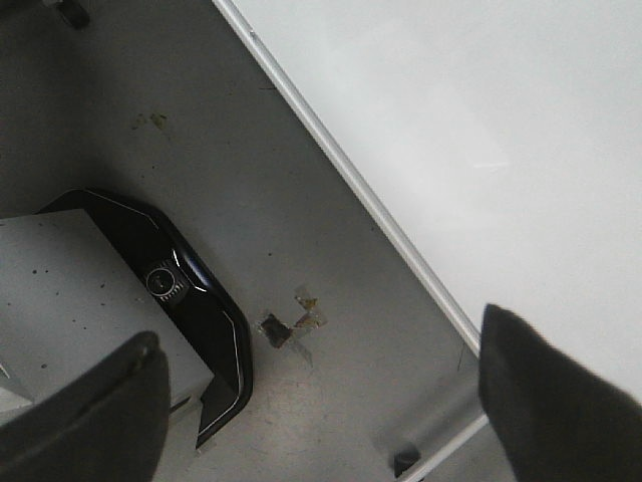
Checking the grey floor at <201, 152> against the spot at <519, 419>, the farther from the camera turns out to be the grey floor at <201, 152>.
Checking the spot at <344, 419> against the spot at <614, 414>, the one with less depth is the spot at <614, 414>.
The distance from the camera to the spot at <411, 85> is 34.7 centimetres.
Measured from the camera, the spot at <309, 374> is 104.2 centimetres away.
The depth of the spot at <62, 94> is 107.4 centimetres.
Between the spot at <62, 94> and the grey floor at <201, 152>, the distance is 31.8 centimetres.
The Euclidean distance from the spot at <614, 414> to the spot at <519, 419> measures 2.7 centimetres.
